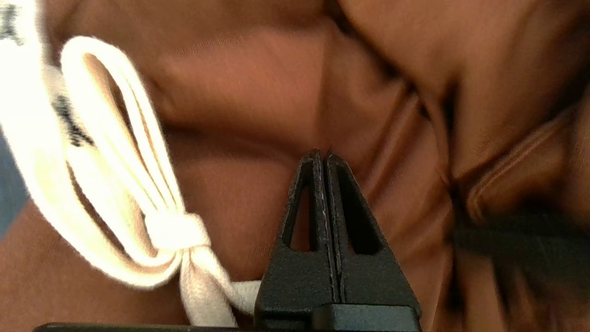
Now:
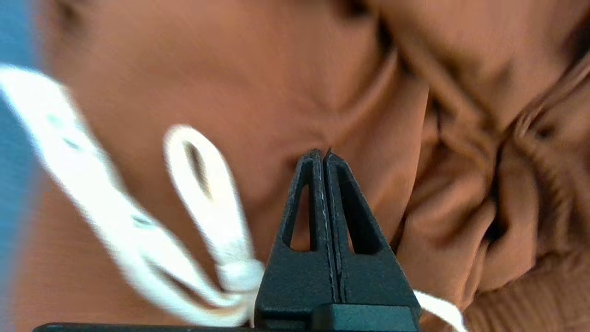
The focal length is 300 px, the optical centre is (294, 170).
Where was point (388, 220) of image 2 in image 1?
[433, 285]
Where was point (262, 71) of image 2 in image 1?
[303, 121]
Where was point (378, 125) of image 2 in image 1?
[426, 179]
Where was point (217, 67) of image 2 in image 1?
[253, 119]
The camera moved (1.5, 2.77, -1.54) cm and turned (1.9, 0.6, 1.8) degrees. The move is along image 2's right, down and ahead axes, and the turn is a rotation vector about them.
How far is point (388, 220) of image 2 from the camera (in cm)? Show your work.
Match in image 1: (433, 285)
Lens distortion: small
Corrected for the turn = (433, 285) rotated by (-1.9, -0.6, -1.8) degrees = (435, 292)
Parallax in y = 292 - 220 = 72 px
Pixels from centre = 292 - 170 = 122 px
Depth = (focal length * move down - pixels from centre * move ahead) / parallax = (300 * 2.77 - 122 * (-1.54)) / 72 = (831 - (-187.88)) / 72 = 1018.88 / 72 = 14.2 cm
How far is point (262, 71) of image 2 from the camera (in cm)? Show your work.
Match in image 1: (303, 121)
Lens distortion: small
Corrected for the turn = (303, 121) rotated by (-1.9, -0.6, -1.8) degrees = (298, 131)
Parallax in y = 131 - 71 = 60 px
Pixels from centre = 131 - 170 = -39 px
Depth = (focal length * move down - pixels from centre * move ahead) / parallax = (300 * 2.77 - (-39) * (-1.54)) / 60 = (831 - 60.06) / 60 = 770.94 / 60 = 12.8 cm
